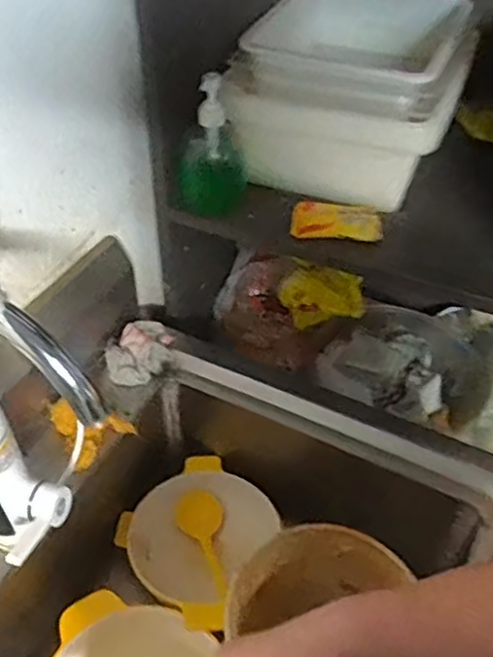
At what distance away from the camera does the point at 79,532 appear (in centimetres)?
82.9

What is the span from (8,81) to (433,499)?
635mm

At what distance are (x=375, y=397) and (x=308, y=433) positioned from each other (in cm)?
30.5

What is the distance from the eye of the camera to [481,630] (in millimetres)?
427

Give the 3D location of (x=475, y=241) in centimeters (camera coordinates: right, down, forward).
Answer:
(30.5, -11.6, 89.5)

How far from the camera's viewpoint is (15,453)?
0.606 meters

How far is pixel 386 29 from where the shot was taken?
1.060 m

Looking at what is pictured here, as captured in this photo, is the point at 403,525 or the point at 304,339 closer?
the point at 403,525

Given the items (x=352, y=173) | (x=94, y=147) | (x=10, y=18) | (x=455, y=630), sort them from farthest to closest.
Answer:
(x=352, y=173)
(x=94, y=147)
(x=10, y=18)
(x=455, y=630)

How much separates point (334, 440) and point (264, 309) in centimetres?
35.9

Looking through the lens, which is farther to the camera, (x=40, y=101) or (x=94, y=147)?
(x=94, y=147)

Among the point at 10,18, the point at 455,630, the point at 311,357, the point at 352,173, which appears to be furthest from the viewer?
the point at 311,357

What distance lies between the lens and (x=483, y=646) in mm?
426

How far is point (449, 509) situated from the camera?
0.753 metres

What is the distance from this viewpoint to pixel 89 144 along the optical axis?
0.758m

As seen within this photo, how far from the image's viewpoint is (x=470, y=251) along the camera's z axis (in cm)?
90.2

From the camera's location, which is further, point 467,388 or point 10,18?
point 467,388

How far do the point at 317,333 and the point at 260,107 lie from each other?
1.356 ft

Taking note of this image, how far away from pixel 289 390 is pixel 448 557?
0.265 meters

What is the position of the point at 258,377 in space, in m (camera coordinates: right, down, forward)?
(0.015, 0.064, 0.861)

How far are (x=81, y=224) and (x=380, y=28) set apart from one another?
0.609 m

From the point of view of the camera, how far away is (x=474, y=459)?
77.5 centimetres

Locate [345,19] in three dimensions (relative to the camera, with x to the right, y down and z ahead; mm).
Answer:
(161, -506, 1086)
